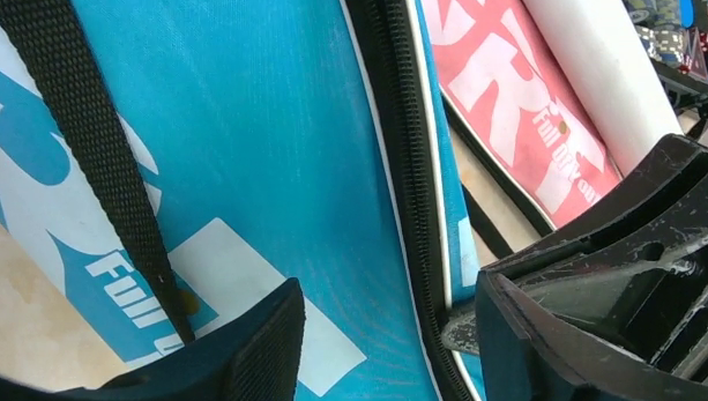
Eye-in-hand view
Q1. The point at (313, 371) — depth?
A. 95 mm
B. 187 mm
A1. B. 187 mm

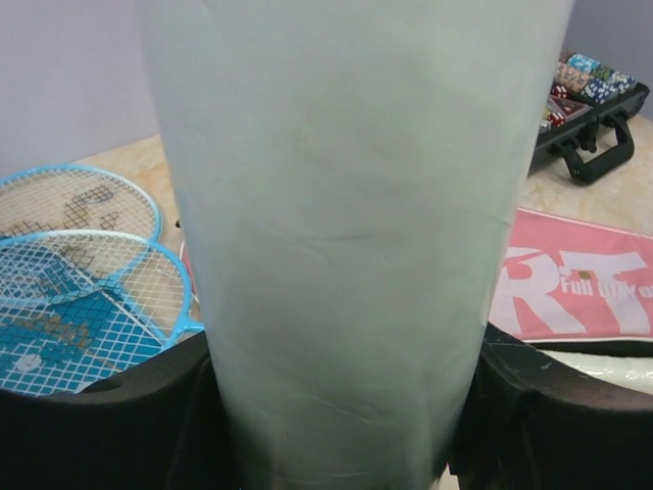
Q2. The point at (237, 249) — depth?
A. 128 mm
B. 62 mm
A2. B. 62 mm

